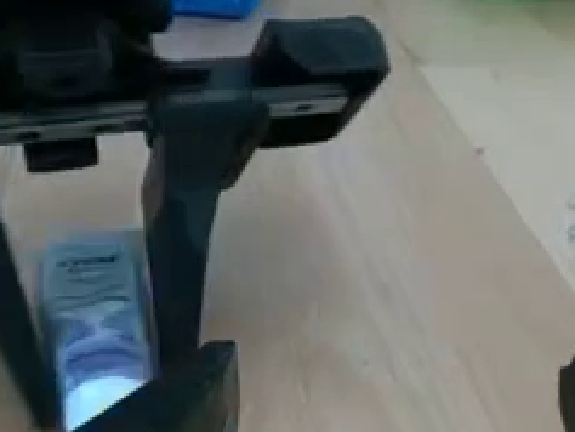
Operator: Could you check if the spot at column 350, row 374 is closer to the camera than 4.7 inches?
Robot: no
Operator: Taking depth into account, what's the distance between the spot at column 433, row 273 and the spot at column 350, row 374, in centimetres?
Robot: approx. 5.6 centimetres
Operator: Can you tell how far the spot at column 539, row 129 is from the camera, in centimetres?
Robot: approx. 34.8 centimetres
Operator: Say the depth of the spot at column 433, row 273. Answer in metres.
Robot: approx. 0.257 metres
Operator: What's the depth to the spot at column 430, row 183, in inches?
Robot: approx. 12.1 inches
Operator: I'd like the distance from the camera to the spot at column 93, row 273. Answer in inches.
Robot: approx. 8.9 inches
